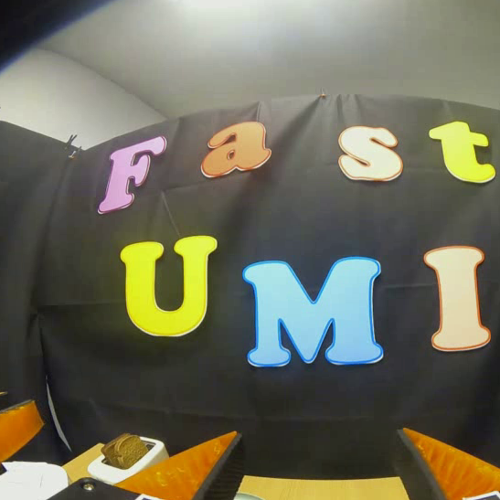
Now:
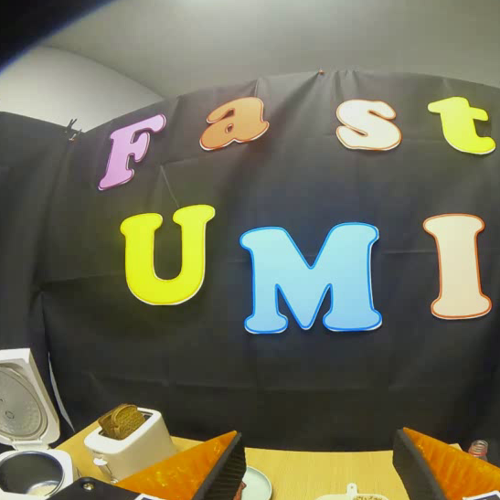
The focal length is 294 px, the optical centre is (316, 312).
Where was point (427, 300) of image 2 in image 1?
[427, 333]
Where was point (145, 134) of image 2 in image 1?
[146, 157]
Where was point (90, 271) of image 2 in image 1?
[91, 298]
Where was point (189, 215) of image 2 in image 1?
[191, 245]
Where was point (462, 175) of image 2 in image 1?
[462, 204]
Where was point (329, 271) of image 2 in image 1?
[331, 306]
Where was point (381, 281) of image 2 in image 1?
[383, 315]
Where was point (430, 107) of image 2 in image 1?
[432, 133]
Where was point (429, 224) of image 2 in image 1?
[429, 257]
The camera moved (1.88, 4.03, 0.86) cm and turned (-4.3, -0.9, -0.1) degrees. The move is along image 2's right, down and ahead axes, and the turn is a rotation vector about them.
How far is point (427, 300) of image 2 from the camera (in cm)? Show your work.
In image 1: (427, 333)
Lens distortion: too large to triangulate
Depth ≈ 70.6 cm
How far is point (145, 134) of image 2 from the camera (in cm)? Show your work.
In image 1: (146, 157)
Lens distortion: too large to triangulate
Depth ≈ 69.3 cm
